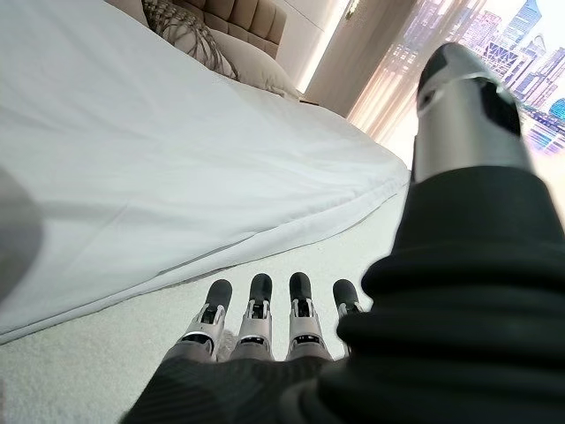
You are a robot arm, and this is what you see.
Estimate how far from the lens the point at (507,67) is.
Approximately 174 centimetres.
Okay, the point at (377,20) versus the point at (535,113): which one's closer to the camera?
The point at (535,113) is the nearer one.
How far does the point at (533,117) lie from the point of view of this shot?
Depth: 172 centimetres.
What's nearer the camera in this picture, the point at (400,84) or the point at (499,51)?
It looks like the point at (499,51) is nearer.
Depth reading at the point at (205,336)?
The camera is 11 centimetres from the point at (205,336).
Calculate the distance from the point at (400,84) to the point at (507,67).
Best guess: 67 centimetres.
